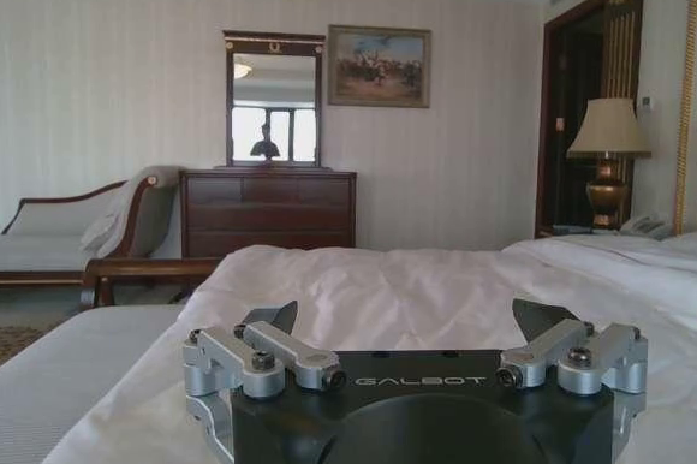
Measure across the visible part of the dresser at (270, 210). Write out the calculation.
Real size ~ 112.6 cm
Opposite edges: (182, 213), (354, 209)
Apparent size = sqrt((354 - 182)**2 + (213 - 209)**2) = 172 px
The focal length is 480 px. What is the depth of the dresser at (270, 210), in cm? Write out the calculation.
Depth = focal length * real size / apparent size = 480 * 112.6 / 172 = 314.2 cm
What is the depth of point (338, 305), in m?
1.053
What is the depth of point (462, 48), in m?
3.793
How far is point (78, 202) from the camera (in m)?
3.299
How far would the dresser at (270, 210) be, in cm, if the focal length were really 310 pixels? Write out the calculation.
Depth = focal length * real size / apparent size = 310 * 112.6 / 172 = 202.9 cm
